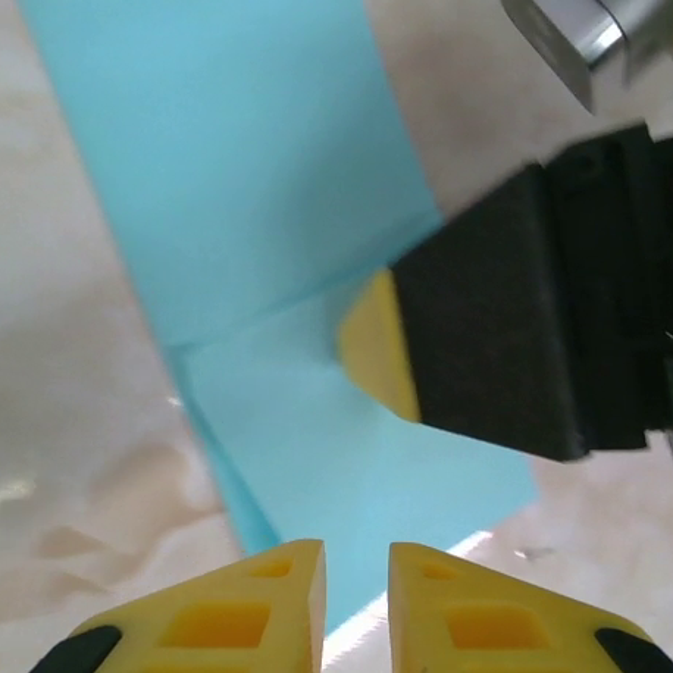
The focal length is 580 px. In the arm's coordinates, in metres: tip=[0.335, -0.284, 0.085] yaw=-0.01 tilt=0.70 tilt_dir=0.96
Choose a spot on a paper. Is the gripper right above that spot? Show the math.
Paper: at (351, 476)
Spot straight below the gripper: (247, 508)
Gap right in the image ~ 0.031 m
Gap up in the image ~ 0.007 m
Image right, in the arm's axes = (cos(yaw), sin(yaw)) = (cos(-0.01), sin(-0.01)) = (1.000, -0.010)
Image up, in the arm's axes = (-sin(yaw), cos(yaw)) = (0.010, 1.000)
Move = gap right * image right + gap up * image up = 0.031 * (1.000, -0.010) + 0.007 * (0.010, 1.000) = (0.031, 0.007) m
New position = tip + move = (0.335, -0.284) + (0.031, 0.007) = (0.366, -0.277) m
Length of the move = sqrt(0.031**2 + 0.007**2) = 0.032 m
Lined up (within 0.02 m)? 0.032 >= 0.02, so no
